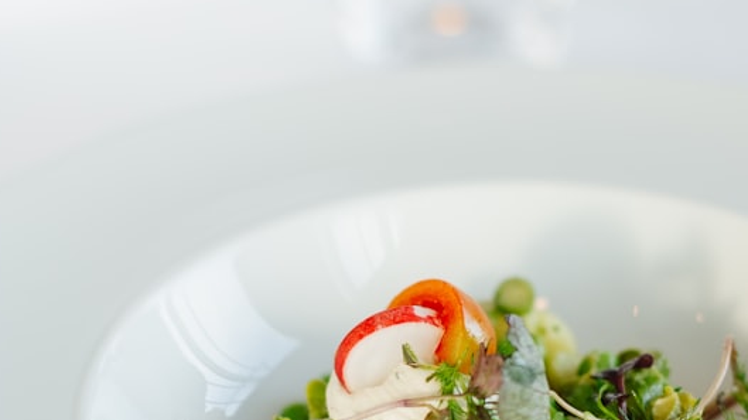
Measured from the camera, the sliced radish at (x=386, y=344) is 308 mm away.
